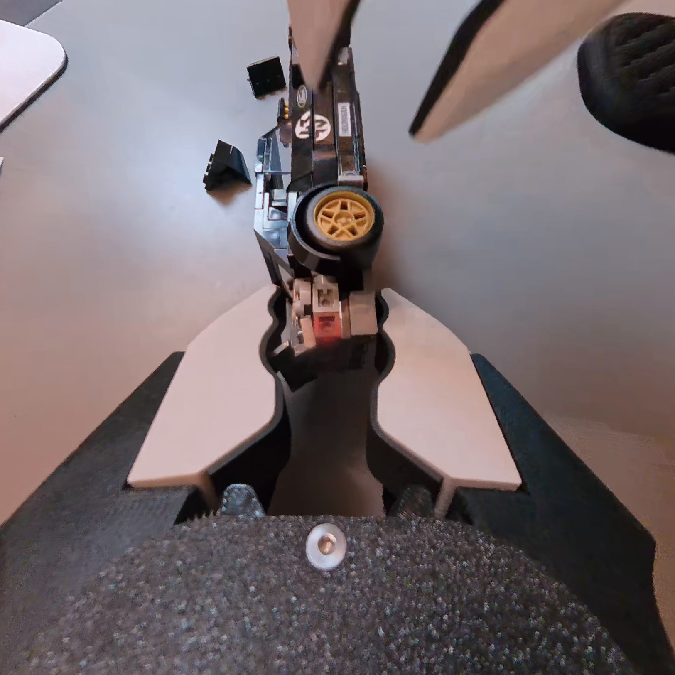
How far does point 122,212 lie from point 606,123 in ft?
1.049

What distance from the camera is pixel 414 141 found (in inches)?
8.39

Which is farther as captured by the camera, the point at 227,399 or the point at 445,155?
the point at 445,155

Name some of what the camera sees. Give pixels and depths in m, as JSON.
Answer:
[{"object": "lego car", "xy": [325, 192], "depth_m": 0.096}]

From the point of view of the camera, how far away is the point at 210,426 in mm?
72

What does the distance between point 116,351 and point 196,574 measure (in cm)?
14.1

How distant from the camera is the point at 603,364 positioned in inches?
6.76

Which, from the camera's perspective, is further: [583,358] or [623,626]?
[583,358]

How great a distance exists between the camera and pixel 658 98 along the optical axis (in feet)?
0.692

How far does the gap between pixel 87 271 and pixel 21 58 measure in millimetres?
178

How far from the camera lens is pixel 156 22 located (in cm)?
23.3

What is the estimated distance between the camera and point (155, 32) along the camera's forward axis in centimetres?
23.0

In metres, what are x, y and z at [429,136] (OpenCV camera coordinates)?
(0.022, -0.049, 0.078)

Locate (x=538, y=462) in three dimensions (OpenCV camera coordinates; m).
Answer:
(0.039, 0.024, 0.068)

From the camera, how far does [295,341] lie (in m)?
0.107

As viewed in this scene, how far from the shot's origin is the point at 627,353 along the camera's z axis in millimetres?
175

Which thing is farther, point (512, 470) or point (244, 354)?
point (244, 354)

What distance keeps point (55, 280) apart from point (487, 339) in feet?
0.726
